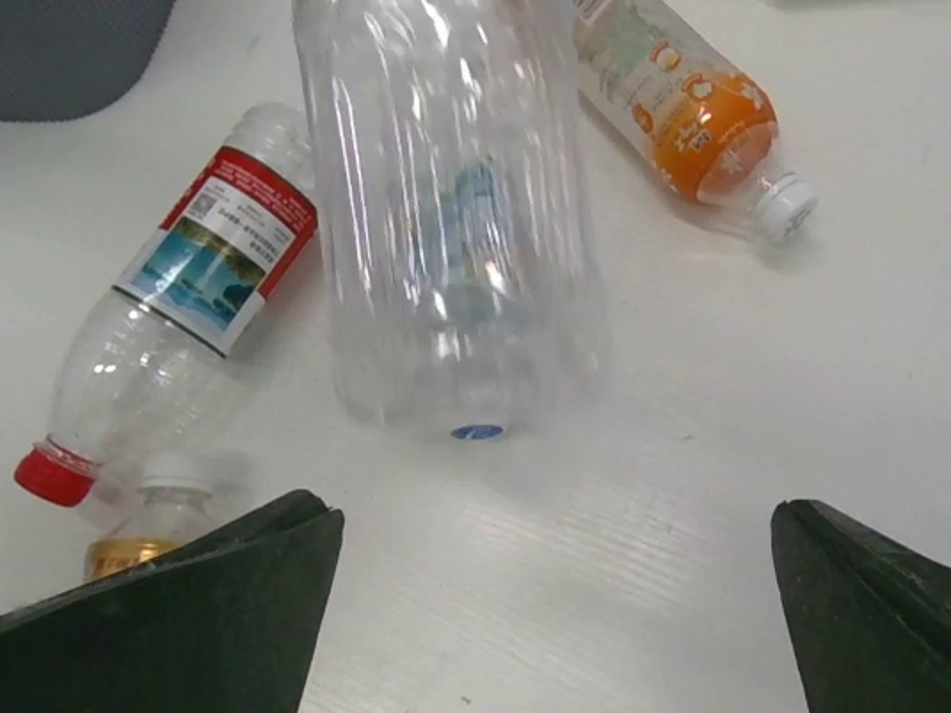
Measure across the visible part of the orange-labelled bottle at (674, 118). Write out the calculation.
Real size ≈ 5.8 cm
Edges: (642, 151), (729, 65)
Size in pixels = √((729 - 642)² + (151 - 65)²) = 122 px
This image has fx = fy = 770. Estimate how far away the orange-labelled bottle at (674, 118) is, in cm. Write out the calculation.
Distance from the camera = focal length · real size / size in pixels = 770 · 5.8 / 122 = 36.6 cm
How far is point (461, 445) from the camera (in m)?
0.392
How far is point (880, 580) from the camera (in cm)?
10.0
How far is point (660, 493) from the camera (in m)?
0.379
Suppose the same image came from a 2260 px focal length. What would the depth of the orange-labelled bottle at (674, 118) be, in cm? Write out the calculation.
Distance from the camera = focal length · real size / size in pixels = 2260 · 5.8 / 122 = 107.4 cm
